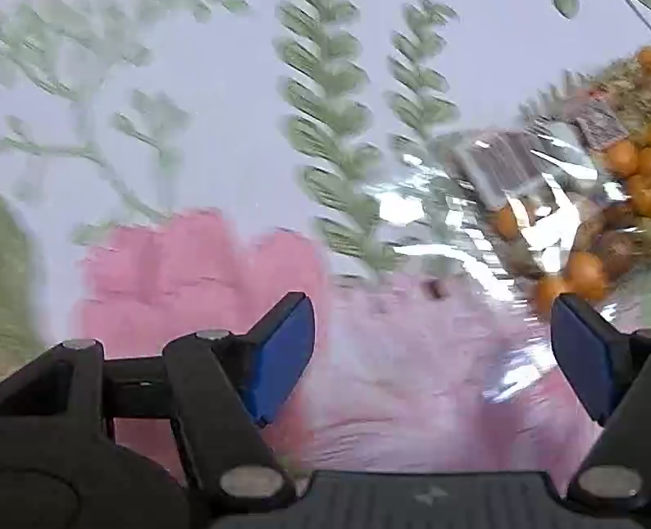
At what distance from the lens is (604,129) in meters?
0.211

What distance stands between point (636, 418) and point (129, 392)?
76mm

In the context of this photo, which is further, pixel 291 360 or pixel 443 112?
pixel 443 112

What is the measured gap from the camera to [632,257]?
201 millimetres

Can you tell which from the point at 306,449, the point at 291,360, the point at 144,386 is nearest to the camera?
the point at 144,386

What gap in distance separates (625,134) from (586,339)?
130 millimetres

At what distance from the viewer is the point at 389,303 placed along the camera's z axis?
7.91 inches

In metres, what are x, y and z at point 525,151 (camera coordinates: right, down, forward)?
(0.071, -0.040, 0.209)

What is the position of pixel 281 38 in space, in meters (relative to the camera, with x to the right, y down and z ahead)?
(-0.020, -0.092, 0.242)

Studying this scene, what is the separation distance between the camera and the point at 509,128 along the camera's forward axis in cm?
24.0

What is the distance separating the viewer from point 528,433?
18.8 cm

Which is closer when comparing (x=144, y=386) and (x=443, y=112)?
(x=144, y=386)

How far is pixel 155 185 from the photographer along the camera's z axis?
20.6cm

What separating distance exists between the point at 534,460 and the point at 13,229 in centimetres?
18.5

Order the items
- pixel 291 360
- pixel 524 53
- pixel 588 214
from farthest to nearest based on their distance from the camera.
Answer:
pixel 524 53
pixel 588 214
pixel 291 360

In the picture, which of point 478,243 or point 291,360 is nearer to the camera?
point 291,360

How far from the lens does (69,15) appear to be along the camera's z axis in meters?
0.229

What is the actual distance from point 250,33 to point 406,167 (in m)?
0.087

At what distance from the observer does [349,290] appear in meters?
0.201

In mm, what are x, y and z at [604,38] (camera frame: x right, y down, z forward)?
(144, -115, 279)

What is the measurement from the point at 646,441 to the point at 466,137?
0.602ft

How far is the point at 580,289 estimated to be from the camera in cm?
20.3

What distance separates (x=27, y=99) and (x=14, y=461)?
0.596 feet
